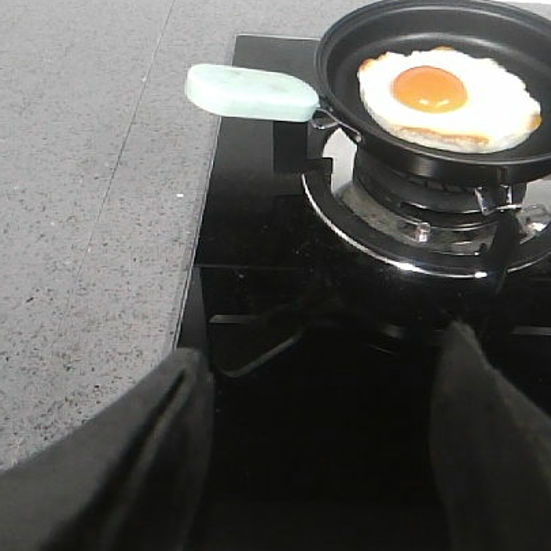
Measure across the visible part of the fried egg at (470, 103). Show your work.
Real size ~ 10.4 cm
Edges: (358, 81), (540, 117)
Size in the image = sqrt((540 - 358)**2 + (117 - 81)**2) = 186 px
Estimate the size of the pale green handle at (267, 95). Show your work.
Real size ~ 6.3 cm
Edges: (186, 86), (318, 101)
Size in the image = sqrt((318 - 186)**2 + (101 - 86)**2) = 133 px
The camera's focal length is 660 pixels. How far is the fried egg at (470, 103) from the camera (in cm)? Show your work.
Depth = focal length * real size / size in the image = 660 * 10.4 / 186 = 36.9 cm
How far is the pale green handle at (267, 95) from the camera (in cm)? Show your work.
Depth = focal length * real size / size in the image = 660 * 6.3 / 133 = 31.3 cm
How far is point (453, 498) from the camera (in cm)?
11.2
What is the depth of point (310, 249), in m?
0.39
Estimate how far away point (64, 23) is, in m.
0.55
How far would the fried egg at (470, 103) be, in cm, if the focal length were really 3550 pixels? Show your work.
Depth = focal length * real size / size in the image = 3550 * 10.4 / 186 = 198.5 cm
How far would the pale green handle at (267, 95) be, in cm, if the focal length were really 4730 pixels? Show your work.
Depth = focal length * real size / size in the image = 4730 * 6.3 / 133 = 224.1 cm
